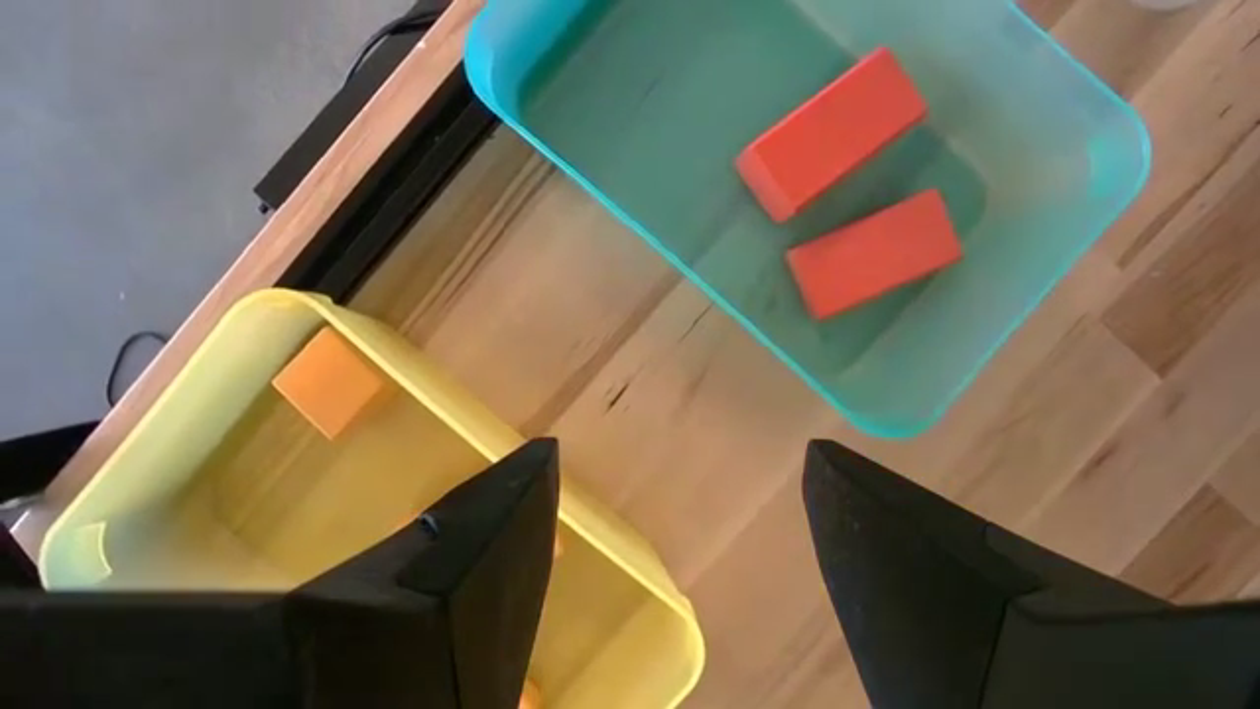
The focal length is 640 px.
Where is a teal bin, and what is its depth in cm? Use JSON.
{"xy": [640, 85], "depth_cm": 25.1}
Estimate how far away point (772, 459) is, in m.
0.263
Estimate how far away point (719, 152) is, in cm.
25.4
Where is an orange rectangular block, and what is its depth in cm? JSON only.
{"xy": [329, 383], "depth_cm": 22.8}
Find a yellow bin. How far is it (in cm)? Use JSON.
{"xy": [229, 503], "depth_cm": 26.1}
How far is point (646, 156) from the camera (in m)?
0.254
